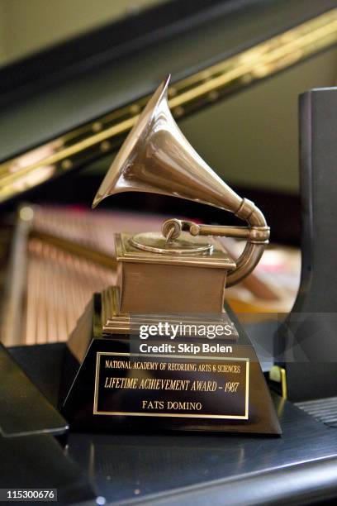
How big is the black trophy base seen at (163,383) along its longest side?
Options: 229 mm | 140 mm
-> 140 mm
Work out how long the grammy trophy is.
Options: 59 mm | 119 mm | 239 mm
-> 239 mm
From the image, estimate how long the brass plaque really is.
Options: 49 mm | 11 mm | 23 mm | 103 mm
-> 103 mm
